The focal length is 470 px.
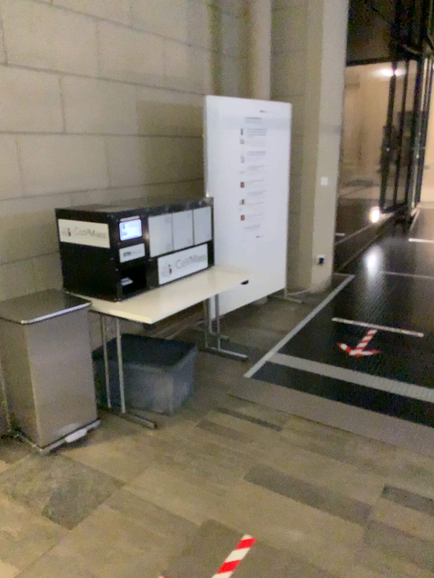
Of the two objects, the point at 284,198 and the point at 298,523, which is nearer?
the point at 298,523

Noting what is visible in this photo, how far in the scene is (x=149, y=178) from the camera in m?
4.07

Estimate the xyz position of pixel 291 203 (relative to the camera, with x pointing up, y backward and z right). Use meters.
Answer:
(0.82, -4.86, 0.78)

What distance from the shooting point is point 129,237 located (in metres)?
2.70

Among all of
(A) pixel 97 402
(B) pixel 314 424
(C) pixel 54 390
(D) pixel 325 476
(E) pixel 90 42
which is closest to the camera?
(D) pixel 325 476

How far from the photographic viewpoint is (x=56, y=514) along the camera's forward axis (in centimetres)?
207

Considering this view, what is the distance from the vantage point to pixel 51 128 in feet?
10.3

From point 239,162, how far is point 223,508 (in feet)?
9.28

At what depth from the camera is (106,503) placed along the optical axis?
213 centimetres

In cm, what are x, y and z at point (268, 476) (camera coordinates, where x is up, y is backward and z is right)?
(-94, -229, 26)

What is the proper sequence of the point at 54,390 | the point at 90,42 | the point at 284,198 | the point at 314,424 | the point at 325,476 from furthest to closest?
the point at 284,198
the point at 90,42
the point at 314,424
the point at 54,390
the point at 325,476

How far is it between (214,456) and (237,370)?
1.01 meters

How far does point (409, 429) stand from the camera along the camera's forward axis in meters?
2.64

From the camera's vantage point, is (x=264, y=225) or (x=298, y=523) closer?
(x=298, y=523)

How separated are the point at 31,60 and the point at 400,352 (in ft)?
10.4

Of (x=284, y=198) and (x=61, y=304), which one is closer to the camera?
(x=61, y=304)

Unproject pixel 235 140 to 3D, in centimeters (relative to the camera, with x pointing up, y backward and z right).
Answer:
(119, -393, 16)

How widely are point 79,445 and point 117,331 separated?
81 cm

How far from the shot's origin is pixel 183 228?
10.3 feet

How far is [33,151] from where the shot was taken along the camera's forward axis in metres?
3.06

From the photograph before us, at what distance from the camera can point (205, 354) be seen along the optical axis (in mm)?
3682

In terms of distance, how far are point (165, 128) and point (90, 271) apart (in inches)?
75.9

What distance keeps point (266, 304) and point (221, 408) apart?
6.48ft
